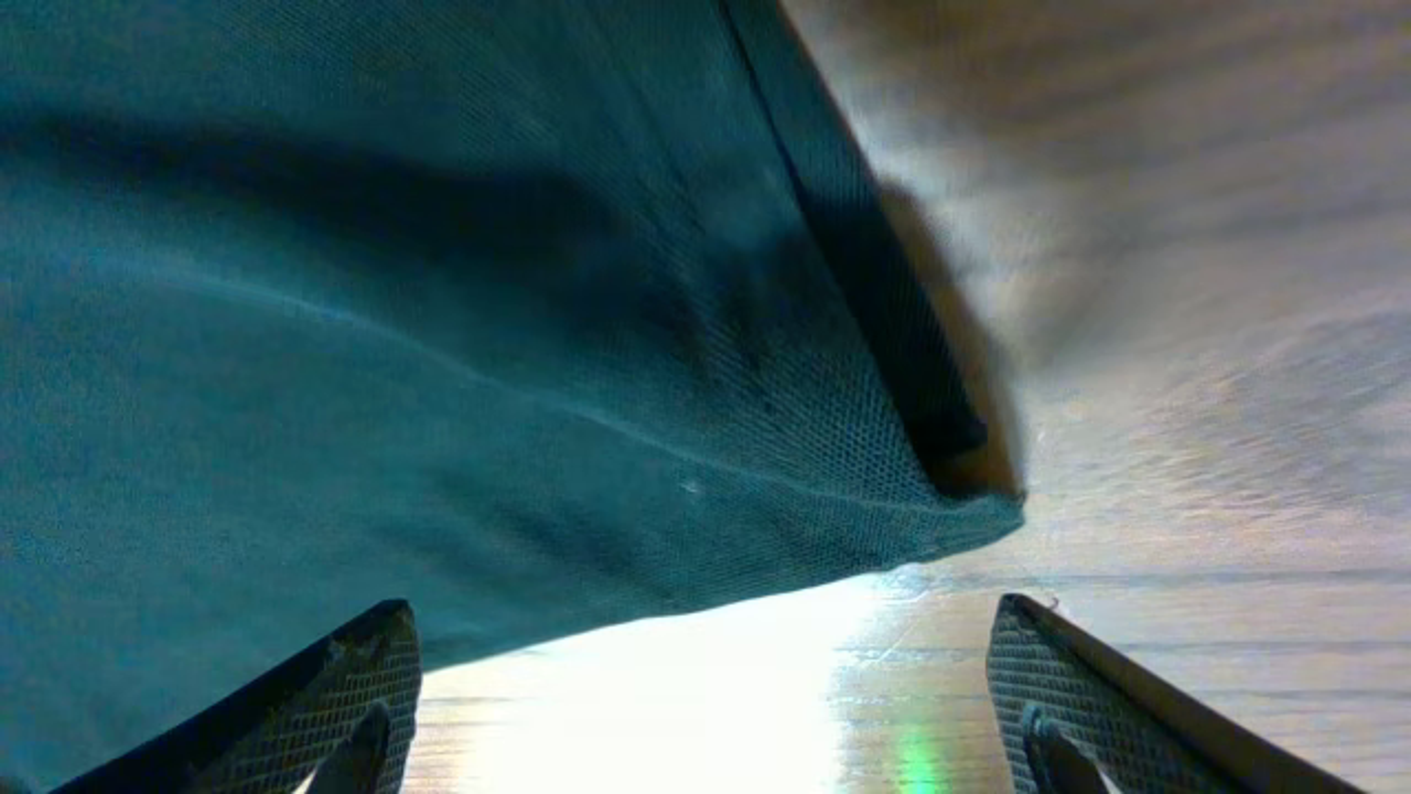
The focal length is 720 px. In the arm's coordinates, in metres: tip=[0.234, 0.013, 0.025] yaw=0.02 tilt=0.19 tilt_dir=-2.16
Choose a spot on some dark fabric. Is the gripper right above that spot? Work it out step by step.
Dark fabric: pixel (444, 353)
Where the gripper would land: (723, 474)
Error right in the picture ≈ -0.048 m
Error up in the picture ≈ 0.020 m
Picture right, in the arm's axes = (cos(yaw), sin(yaw)) = (cos(0.02), sin(0.02)) = (1.000, 0.020)
Picture up, in the arm's axes = (-sin(yaw), cos(yaw)) = (-0.020, 1.000)
Move = error right · picture right + error up · picture up = -0.048 · (1.000, 0.020) + 0.020 · (-0.020, 1.000) = (-0.048, 0.019) m
Goal = tip + move = (0.234, 0.013) + (-0.048, 0.019) = (0.186, 0.032) m
Distance to move = √((-0.048)² + 0.019²) = 0.052 m
Lined up (within 0.02 m)? 0.052 ≥ 0.02, so no
